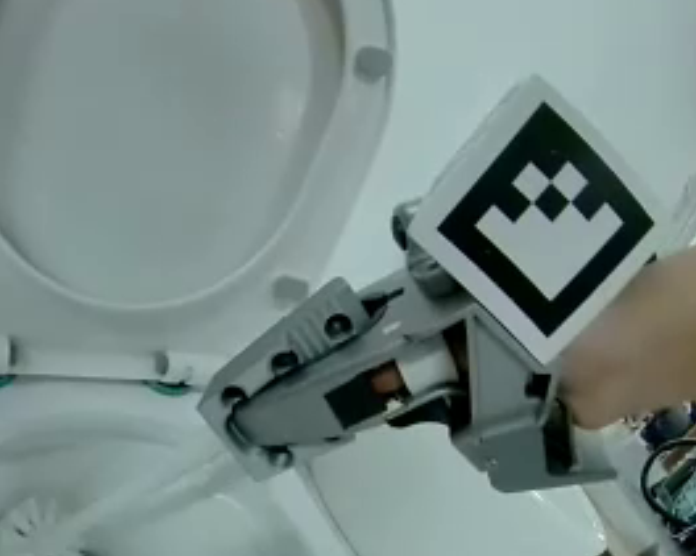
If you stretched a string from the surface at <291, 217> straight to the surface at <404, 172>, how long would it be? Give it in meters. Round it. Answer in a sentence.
My estimate is 0.47 metres.
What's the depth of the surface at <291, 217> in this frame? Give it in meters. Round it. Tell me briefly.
Somewhere near 0.33 metres.
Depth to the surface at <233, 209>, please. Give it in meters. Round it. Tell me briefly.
0.31 metres from the camera.
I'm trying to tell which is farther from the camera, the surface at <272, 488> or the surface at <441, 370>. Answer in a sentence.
My answer is the surface at <272, 488>.
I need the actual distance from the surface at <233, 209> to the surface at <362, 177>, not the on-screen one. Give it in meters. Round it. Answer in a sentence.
I'd say 0.12 metres.
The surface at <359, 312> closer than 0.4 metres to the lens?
Yep.
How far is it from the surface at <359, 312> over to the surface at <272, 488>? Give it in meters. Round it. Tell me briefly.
Somewhere around 0.21 metres.
